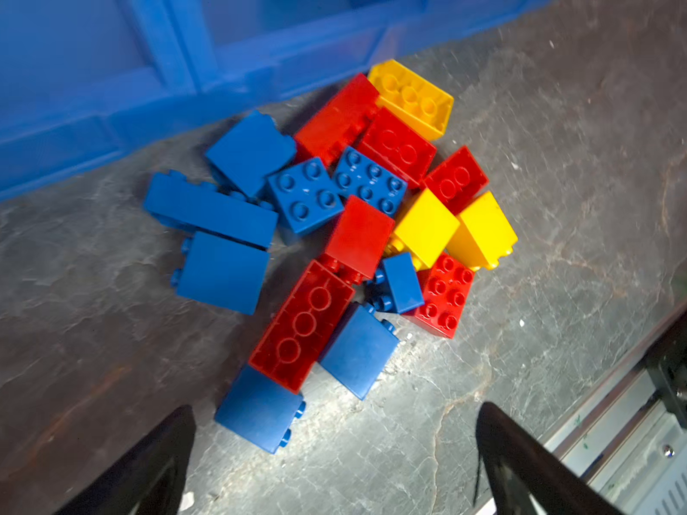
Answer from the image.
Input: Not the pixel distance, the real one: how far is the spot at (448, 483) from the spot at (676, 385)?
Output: about 23.8cm
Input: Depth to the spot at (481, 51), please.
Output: about 26.2cm
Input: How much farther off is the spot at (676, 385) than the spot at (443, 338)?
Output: about 5.2cm
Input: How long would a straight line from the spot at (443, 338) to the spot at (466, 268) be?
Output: about 5.2cm
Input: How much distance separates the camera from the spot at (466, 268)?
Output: about 20.3cm
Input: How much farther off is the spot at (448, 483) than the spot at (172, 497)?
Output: about 12.1cm
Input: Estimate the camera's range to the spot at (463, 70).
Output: about 25.3cm
